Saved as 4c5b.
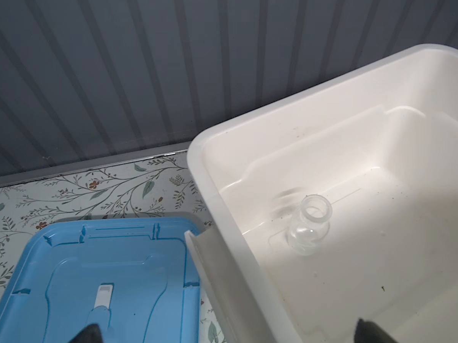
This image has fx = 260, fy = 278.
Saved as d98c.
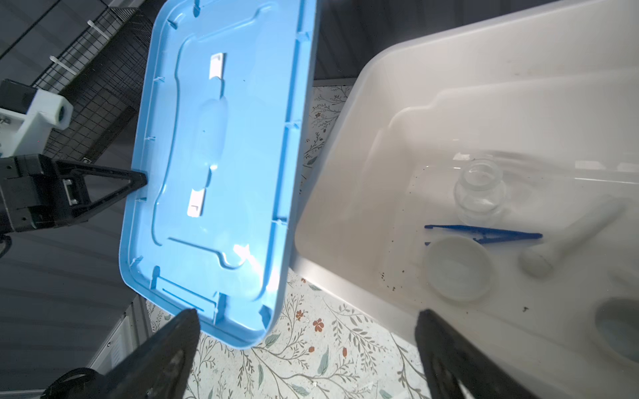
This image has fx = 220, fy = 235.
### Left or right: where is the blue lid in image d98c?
Left

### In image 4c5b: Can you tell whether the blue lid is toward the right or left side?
Left

